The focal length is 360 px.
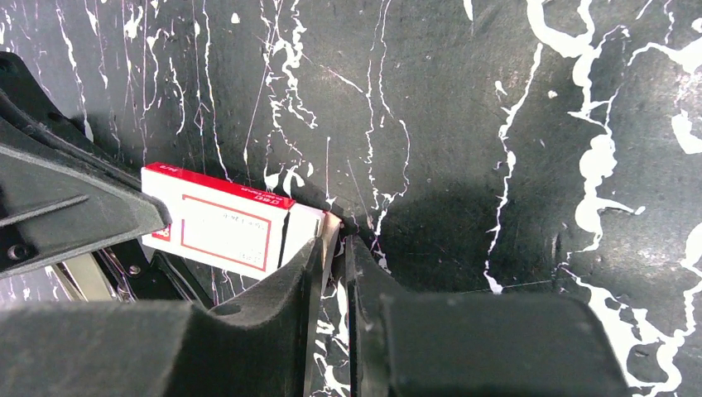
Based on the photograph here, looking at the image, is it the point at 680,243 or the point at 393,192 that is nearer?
the point at 680,243

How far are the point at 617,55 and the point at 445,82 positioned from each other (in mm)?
46

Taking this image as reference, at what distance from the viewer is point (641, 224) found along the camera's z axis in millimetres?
100

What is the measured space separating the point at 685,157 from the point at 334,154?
11.0 centimetres

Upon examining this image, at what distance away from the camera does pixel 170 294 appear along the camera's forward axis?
0.217 m

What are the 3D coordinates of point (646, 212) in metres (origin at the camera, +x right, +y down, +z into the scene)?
(0.082, 0.003, 0.099)

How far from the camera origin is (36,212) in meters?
0.154

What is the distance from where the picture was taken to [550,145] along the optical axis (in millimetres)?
107

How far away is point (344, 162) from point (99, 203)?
110 millimetres

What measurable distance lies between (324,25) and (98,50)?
17.1 centimetres

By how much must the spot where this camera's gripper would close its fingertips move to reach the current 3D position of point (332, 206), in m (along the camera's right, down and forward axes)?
(0.000, -0.016, 0.006)

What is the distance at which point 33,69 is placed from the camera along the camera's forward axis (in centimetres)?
27.3

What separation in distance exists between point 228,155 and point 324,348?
10.8 centimetres

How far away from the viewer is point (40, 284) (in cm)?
38.6

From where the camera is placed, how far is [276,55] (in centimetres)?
15.2

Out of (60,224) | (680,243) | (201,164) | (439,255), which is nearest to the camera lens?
(680,243)

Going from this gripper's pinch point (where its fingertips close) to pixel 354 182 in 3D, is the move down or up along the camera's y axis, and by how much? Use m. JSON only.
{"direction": "up", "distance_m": 0.026}

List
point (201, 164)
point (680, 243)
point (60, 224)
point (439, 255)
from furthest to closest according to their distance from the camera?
1. point (201, 164)
2. point (60, 224)
3. point (439, 255)
4. point (680, 243)

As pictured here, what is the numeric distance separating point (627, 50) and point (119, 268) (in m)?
0.255

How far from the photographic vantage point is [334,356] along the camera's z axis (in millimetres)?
176

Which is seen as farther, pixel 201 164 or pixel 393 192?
pixel 201 164

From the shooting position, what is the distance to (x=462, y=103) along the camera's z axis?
11.7 cm

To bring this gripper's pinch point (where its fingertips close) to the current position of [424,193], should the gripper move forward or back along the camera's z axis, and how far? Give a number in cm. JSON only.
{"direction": "back", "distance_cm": 1.8}

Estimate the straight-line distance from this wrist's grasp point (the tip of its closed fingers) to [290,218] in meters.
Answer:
0.021

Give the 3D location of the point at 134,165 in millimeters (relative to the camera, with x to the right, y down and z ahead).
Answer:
(-140, -24, 230)

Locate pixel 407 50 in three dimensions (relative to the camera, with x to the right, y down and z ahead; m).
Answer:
(0.019, -0.052, 0.123)
